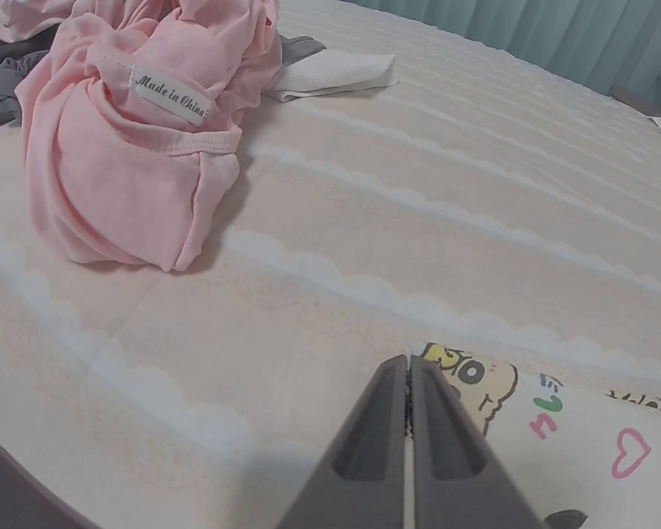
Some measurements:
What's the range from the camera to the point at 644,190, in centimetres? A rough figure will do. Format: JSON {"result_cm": 24}
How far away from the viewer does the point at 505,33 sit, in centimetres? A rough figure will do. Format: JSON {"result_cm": 80}
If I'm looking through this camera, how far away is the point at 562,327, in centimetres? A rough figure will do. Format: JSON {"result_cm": 13}
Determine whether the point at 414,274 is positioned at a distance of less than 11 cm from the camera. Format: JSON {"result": false}
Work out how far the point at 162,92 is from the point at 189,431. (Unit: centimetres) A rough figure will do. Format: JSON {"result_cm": 14}
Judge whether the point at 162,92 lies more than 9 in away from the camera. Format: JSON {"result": false}
